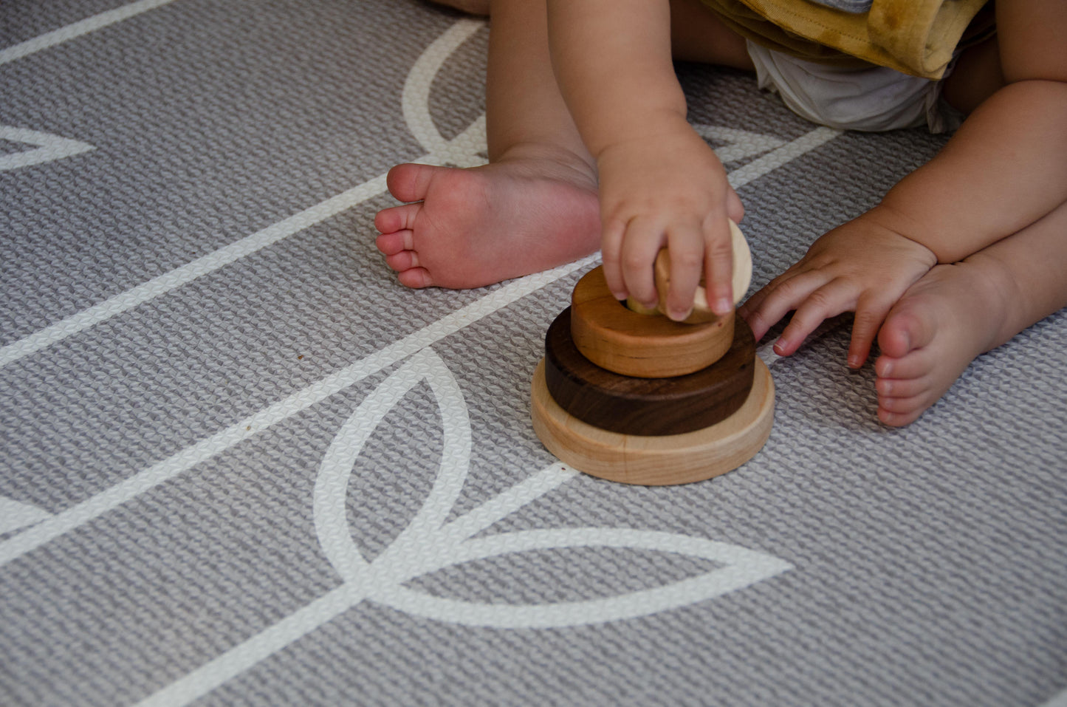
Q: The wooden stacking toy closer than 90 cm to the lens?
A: yes
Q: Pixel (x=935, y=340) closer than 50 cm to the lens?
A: no
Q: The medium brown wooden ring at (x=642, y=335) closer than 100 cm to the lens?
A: yes
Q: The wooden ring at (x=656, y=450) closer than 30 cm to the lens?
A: no
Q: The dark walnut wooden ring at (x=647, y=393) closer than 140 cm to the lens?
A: yes
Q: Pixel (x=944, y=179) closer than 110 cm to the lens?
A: yes
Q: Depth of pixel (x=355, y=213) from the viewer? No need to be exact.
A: 81 cm
